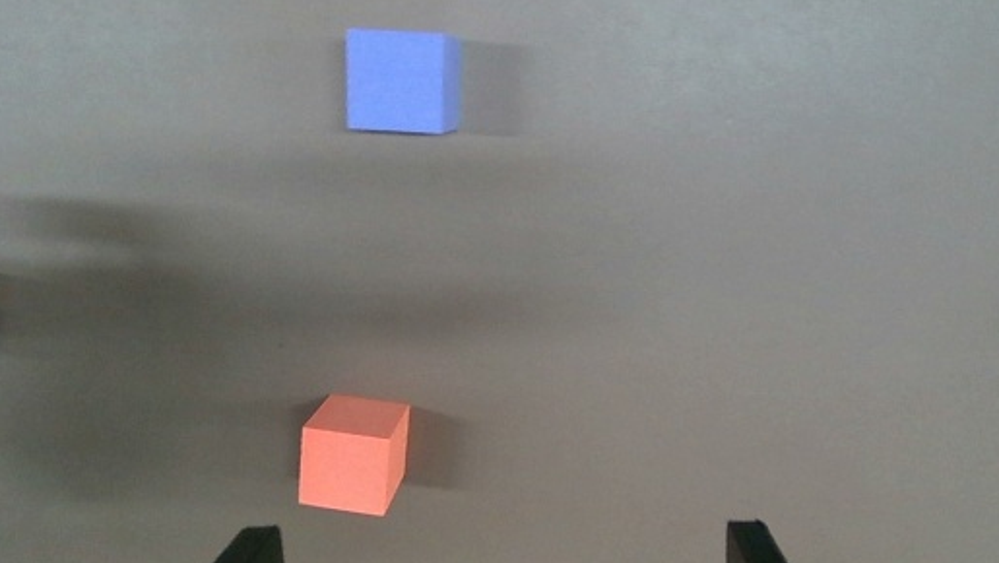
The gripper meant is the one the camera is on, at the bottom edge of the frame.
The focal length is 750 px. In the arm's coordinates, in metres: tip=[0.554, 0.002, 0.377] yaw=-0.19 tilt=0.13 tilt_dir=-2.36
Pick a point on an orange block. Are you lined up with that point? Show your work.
Orange block: pixel (354, 443)
Going straight down, the gripper lands at: (572, 230)
Offset right in the image ~ -0.149 m
Offset up in the image ~ -0.138 m
Image right, in the arm's axes = (cos(yaw), sin(yaw)) = (cos(-0.19), sin(-0.19)) = (0.982, -0.189)
Image up, in the arm's axes = (-sin(yaw), cos(yaw)) = (0.189, 0.982)
Move = offset right * image right + offset up * image up = -0.149 * (0.982, -0.189) + (-0.138) * (0.189, 0.982) = (-0.172, -0.107) m
Goal = tip + move = (0.554, 0.002) + (-0.172, -0.107) = (0.382, -0.105) m
Distance to move = sqrt((-0.172)**2 + (-0.107)**2) = 0.203 m
Lined up (within 0.02 m)? 0.203 >= 0.02, so no
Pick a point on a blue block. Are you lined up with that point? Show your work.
Blue block: pixel (402, 84)
Going straight down, the gripper lands at: (572, 230)
Offset right in the image ~ -0.099 m
Offset up in the image ~ 0.102 m
Image right, in the arm's axes = (cos(yaw), sin(yaw)) = (cos(-0.19), sin(-0.19)) = (0.982, -0.189)
Image up, in the arm's axes = (-sin(yaw), cos(yaw)) = (0.189, 0.982)
Move = offset right * image right + offset up * image up = -0.099 * (0.982, -0.189) + 0.102 * (0.189, 0.982) = (-0.078, 0.119) m
Goal = tip + move = (0.554, 0.002) + (-0.078, 0.119) = (0.476, 0.121) m
Distance to move = sqrt((-0.078)**2 + 0.119**2) = 0.142 m
Lined up (within 0.02 m)? 0.142 >= 0.02, so no
